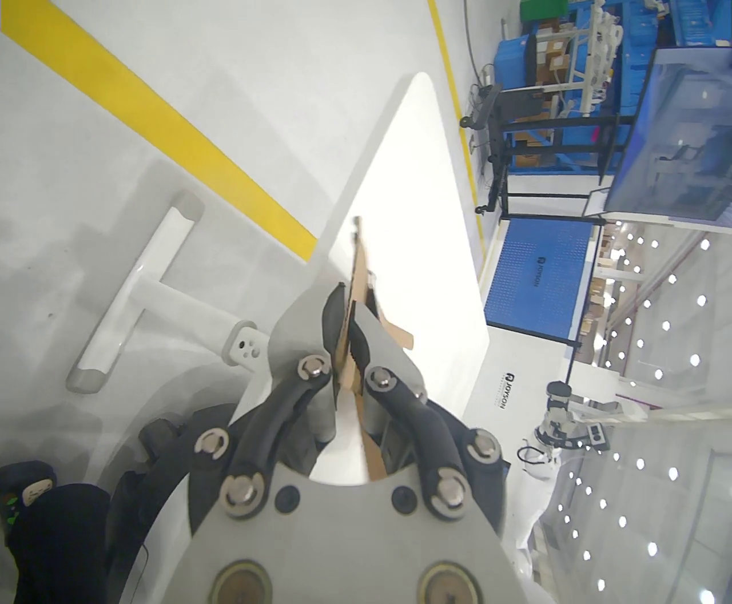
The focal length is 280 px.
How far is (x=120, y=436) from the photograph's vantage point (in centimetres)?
63.7

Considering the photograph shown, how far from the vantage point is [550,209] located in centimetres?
334.4

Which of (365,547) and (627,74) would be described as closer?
(365,547)

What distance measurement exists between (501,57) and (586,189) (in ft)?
5.269

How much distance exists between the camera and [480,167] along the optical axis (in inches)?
97.89

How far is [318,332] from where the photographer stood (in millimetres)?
103

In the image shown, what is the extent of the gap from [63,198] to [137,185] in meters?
0.136

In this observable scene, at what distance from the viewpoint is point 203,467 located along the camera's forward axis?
2.62 inches

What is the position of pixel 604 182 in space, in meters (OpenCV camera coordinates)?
(2.213, -1.082, 2.219)

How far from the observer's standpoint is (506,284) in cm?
344.4

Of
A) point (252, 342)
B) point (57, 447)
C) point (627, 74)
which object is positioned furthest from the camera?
point (627, 74)

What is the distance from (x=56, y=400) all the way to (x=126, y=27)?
30.22 inches

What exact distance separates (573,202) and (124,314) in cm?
409.9

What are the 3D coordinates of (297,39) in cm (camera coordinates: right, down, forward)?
(-15.7, -80.2, 77.2)

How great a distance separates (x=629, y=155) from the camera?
5.751ft

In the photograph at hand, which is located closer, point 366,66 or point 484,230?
point 366,66

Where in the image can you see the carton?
(361, 276)

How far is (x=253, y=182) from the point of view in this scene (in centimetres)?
77.8
